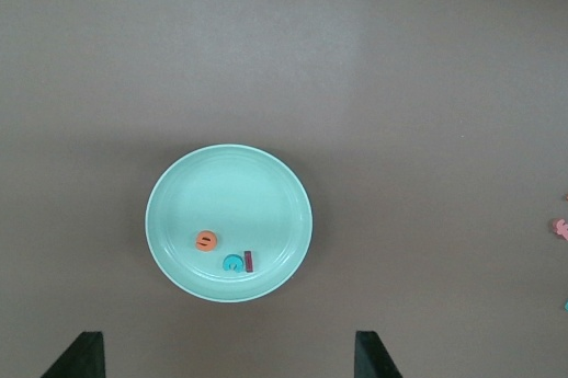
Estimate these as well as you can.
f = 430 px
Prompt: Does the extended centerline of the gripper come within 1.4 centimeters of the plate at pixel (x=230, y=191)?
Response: nope

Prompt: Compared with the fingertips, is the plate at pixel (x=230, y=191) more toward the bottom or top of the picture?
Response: top

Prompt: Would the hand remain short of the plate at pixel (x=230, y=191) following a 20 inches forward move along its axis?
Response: nope

